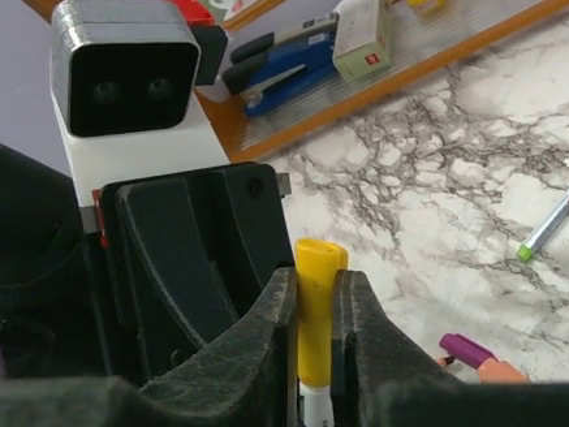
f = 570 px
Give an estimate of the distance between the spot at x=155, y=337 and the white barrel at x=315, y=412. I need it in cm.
6.0 cm.
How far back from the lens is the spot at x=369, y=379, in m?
0.076 m.
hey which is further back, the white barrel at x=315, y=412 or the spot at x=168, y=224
The spot at x=168, y=224.
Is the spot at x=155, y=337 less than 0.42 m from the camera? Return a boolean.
True
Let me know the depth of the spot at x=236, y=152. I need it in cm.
68.9 cm.
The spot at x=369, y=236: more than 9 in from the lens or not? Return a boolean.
True
